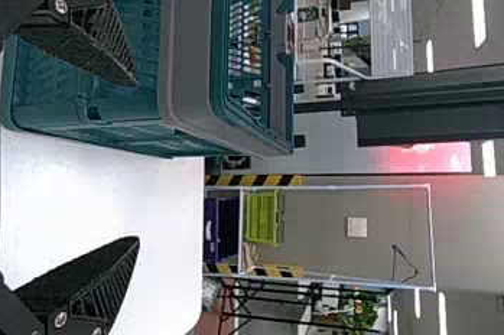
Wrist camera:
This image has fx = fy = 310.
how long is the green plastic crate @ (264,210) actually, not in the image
roughly 0.321m

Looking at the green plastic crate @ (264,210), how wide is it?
roughly 0.209m

